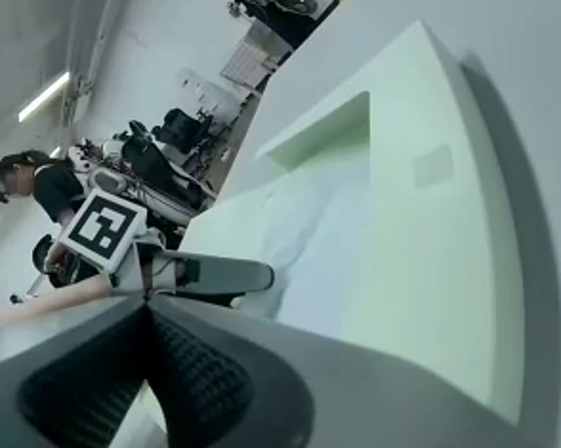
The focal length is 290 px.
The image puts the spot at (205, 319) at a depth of 9 cm.
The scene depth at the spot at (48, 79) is 381 cm.
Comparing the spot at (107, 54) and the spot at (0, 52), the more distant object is the spot at (107, 54).
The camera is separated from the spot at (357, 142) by 31 cm.
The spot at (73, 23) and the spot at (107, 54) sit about 136 cm from each other.
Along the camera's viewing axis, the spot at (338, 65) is 48 cm out.
